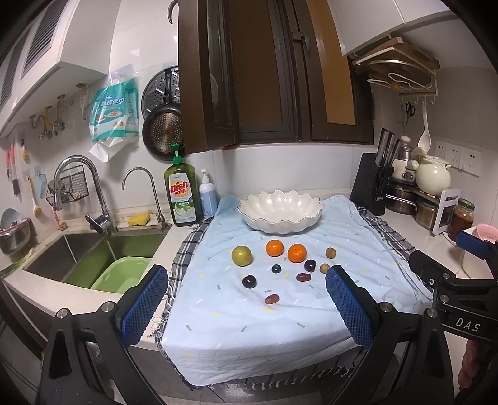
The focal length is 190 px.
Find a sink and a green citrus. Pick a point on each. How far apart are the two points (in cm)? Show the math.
Sink: at (93, 259), depth ≈ 58.1 cm
Green citrus: at (241, 255), depth ≈ 43.5 cm
Offset in the image plane ≈ 62.2 cm
Depth offset = 58.1 - 43.5 = 14.6 cm
Straight-line distance = √(offset in the image plane² + depth offset²) = √(62.2² + 14.6²) = 63.9 cm
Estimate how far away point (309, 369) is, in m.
0.278
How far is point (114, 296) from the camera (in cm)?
34.7
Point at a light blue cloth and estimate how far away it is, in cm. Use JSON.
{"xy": [265, 315], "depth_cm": 30.2}
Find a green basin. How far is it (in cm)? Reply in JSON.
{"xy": [121, 274], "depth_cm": 66.2}
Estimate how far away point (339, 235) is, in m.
0.524
